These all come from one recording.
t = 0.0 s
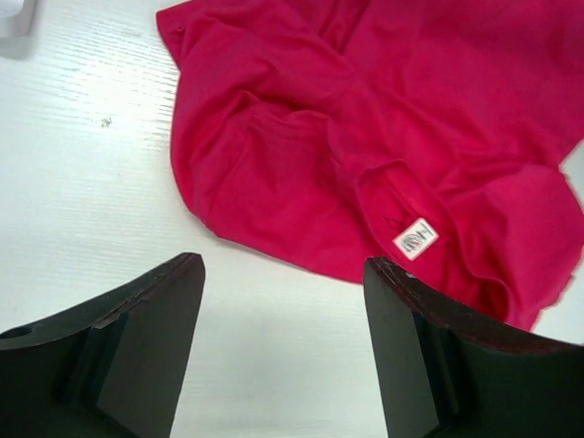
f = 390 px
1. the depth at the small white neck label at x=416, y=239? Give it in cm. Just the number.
34
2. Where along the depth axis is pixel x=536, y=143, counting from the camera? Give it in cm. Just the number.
37
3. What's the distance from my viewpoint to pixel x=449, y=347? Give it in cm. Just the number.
7
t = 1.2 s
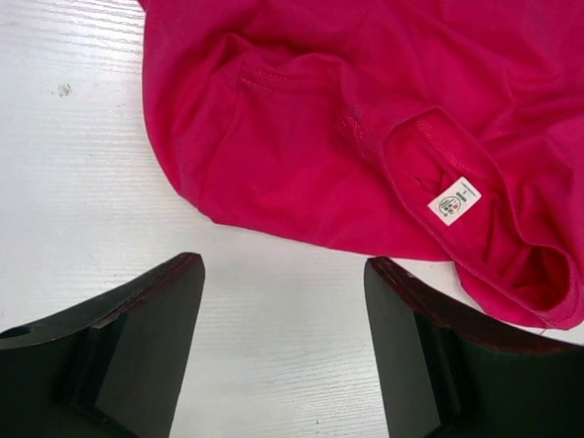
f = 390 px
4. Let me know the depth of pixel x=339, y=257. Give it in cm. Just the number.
29
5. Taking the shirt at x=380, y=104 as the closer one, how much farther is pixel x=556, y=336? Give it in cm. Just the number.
12
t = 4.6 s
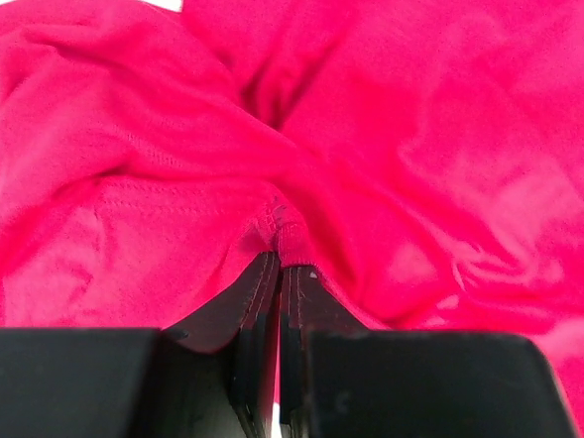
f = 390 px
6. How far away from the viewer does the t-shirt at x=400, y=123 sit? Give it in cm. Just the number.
20
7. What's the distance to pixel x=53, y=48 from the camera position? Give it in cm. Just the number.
17
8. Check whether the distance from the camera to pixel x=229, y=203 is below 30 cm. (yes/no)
yes
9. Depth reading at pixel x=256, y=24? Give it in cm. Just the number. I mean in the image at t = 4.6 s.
18
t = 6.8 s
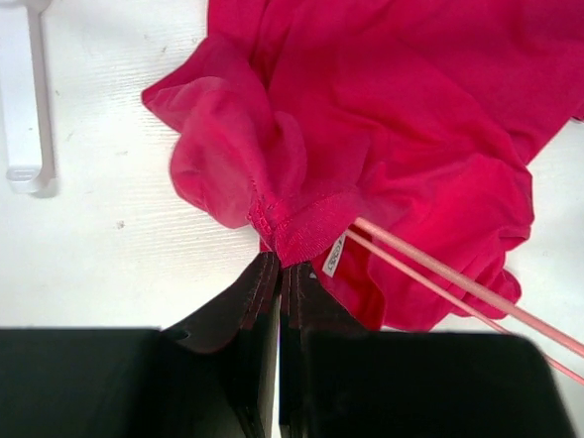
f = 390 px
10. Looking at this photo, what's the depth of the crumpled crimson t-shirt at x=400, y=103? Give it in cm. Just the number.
36
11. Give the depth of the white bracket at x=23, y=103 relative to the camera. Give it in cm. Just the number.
34
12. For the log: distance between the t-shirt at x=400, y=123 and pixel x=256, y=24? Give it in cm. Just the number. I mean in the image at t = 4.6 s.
9
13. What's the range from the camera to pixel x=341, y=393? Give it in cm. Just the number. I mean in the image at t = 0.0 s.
34
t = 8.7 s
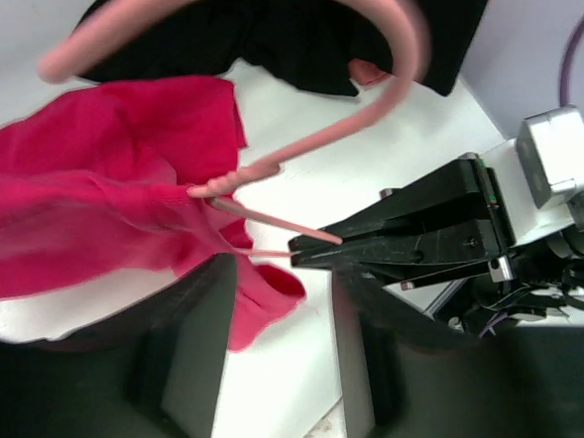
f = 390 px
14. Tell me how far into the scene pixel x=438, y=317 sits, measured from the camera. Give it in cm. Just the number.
57
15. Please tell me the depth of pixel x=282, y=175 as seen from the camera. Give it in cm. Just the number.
55
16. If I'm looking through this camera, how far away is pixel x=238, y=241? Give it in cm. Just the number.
50
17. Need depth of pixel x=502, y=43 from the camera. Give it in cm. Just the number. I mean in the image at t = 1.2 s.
27
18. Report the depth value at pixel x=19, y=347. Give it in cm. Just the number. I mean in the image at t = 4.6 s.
3
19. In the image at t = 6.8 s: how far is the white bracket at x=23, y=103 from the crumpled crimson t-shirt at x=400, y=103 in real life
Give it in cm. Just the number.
34
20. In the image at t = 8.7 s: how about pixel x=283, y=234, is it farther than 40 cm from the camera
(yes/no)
yes
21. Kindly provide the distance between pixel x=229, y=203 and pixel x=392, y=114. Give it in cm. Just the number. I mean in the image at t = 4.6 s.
10
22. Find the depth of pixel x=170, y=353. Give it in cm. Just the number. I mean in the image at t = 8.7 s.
8
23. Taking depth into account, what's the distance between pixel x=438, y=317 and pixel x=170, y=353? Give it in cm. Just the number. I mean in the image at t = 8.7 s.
56
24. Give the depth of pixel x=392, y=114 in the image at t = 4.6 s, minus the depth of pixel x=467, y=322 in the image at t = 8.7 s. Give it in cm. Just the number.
-37
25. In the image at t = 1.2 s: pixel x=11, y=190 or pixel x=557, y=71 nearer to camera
pixel x=11, y=190
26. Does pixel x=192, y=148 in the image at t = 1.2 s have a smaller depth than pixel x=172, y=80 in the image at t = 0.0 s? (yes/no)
yes
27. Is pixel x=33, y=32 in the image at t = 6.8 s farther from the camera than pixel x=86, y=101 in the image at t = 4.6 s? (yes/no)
yes
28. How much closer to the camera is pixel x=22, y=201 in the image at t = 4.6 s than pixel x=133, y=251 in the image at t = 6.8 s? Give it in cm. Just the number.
20
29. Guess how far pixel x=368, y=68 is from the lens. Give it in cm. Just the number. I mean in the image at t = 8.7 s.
59
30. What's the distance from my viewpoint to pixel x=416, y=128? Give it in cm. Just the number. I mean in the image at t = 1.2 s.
26
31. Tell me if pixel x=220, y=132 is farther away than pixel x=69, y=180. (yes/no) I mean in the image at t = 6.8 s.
no
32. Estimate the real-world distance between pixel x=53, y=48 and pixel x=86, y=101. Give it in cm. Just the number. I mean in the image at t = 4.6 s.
3
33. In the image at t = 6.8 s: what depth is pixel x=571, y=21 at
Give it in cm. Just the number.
34
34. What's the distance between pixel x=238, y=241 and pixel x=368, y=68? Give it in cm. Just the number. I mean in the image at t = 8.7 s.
33
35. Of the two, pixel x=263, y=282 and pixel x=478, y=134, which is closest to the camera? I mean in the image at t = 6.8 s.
pixel x=263, y=282
